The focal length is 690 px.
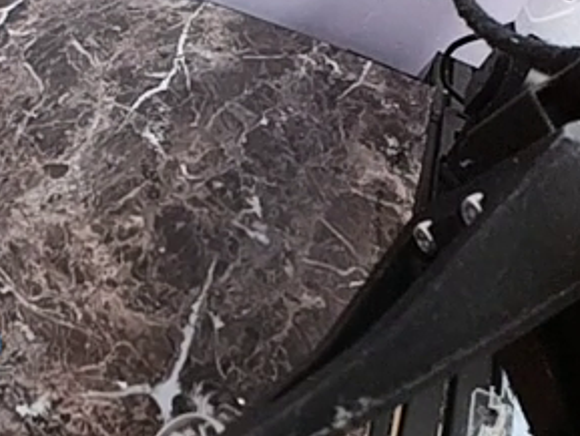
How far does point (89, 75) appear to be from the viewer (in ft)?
1.70

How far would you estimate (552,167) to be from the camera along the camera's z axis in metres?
0.10

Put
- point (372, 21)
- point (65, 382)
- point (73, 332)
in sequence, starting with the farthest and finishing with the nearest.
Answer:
point (372, 21), point (73, 332), point (65, 382)

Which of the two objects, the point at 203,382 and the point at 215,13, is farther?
the point at 215,13

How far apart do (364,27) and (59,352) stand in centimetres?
49.9

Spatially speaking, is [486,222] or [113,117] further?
[113,117]

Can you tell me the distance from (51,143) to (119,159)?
5.0cm

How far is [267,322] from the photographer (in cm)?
40.1

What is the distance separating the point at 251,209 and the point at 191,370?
0.443ft

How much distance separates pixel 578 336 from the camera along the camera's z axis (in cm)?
12.7

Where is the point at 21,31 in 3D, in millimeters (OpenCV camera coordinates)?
(-223, -163, 542)

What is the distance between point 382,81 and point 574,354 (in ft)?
1.72

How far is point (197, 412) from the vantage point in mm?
346

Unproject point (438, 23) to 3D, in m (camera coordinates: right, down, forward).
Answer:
(0.155, -0.202, 0.687)

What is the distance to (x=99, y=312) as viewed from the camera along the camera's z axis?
0.37 metres

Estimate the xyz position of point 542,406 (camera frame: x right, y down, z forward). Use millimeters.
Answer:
(56, 40, 140)

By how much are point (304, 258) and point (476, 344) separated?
350 millimetres

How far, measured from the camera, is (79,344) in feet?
1.16

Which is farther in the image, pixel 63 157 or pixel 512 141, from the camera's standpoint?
pixel 63 157

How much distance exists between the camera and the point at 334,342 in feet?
0.41

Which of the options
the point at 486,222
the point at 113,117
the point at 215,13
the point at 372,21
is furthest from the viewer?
the point at 372,21

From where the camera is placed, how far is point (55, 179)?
43.3 cm

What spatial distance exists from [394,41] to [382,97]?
13.1cm
